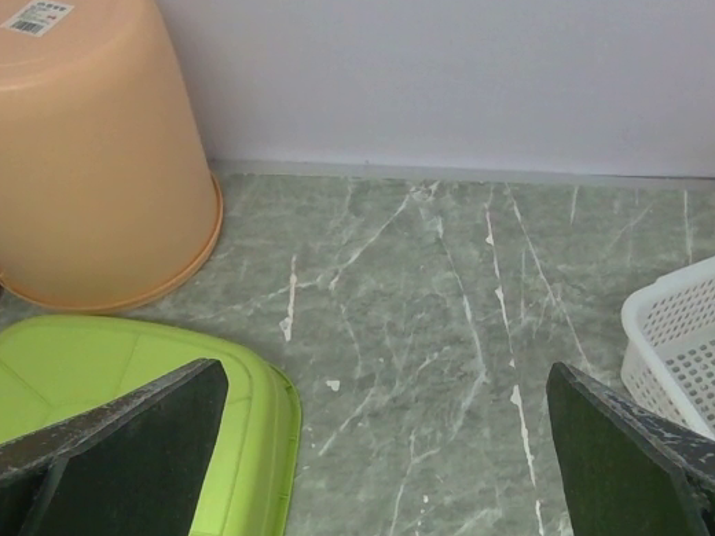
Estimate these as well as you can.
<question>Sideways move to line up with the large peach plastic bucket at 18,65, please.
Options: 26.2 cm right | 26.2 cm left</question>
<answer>26.2 cm left</answer>
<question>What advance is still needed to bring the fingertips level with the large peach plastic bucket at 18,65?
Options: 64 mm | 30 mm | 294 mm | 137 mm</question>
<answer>294 mm</answer>
